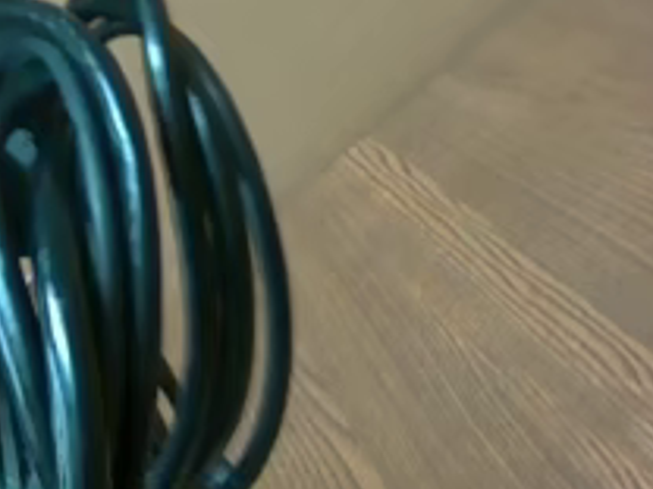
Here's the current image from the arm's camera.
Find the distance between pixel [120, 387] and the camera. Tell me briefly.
Around 4.1 inches.
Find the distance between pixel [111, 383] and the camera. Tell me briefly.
Around 4.1 inches.
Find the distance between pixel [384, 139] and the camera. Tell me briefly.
Around 38.6 inches.
